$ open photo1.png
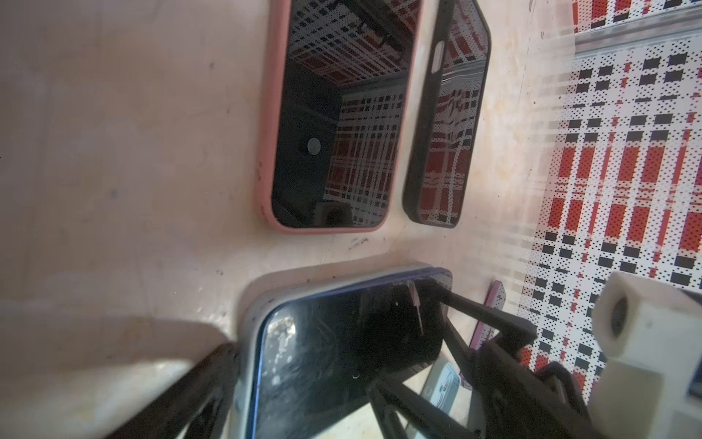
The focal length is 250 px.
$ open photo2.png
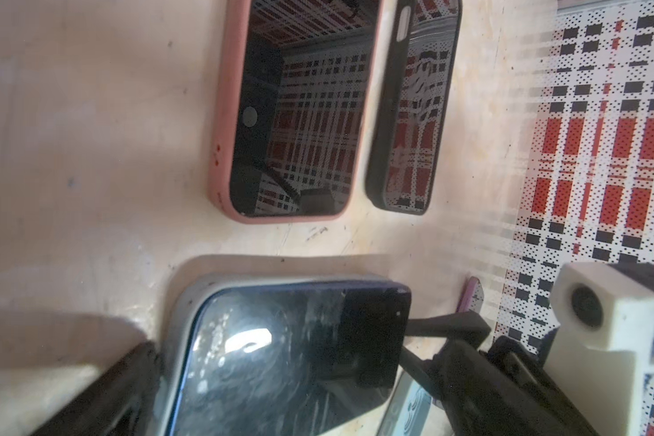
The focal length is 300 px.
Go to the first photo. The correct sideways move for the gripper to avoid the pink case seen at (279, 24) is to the right.
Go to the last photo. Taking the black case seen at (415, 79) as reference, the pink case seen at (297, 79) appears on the left side in the photo.
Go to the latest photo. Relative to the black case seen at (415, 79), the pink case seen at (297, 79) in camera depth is closer.
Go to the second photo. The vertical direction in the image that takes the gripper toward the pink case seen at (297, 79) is up.
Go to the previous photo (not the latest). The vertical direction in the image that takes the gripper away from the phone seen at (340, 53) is down.
